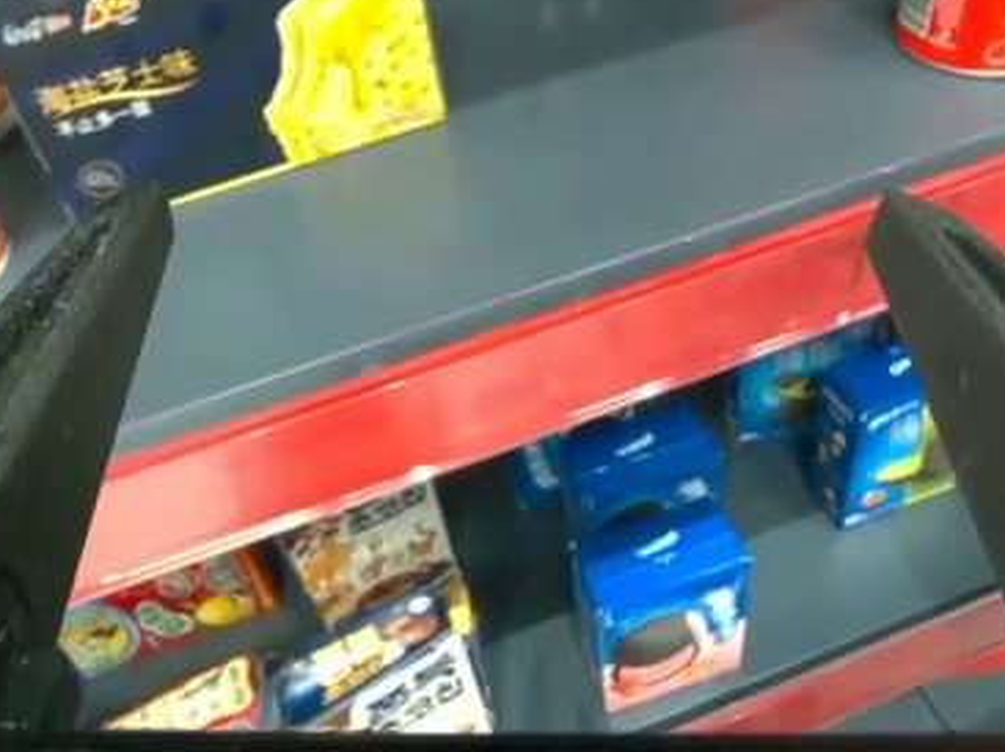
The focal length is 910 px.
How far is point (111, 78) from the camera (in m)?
0.329
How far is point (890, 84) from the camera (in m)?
0.366
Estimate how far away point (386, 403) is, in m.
0.292
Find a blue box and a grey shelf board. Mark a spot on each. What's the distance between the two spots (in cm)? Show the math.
Blue box: at (664, 563), depth ≈ 51.6 cm
Grey shelf board: at (697, 103), depth ≈ 37.3 cm
Offset in the image plane ≈ 23.7 cm
Depth offset = 51.6 - 37.3 = 14.3 cm
Straight-line distance = √(offset in the image plane² + depth offset²) = √(23.7² + 14.3²) = 27.7 cm
